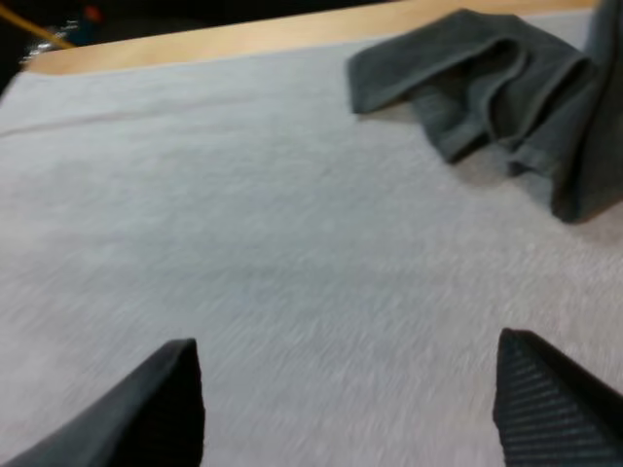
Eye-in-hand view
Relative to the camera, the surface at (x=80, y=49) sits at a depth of 813 mm.
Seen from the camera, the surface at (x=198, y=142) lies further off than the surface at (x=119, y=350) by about 96 mm.
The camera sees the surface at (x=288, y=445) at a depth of 439 mm.
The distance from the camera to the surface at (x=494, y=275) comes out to 443 mm.
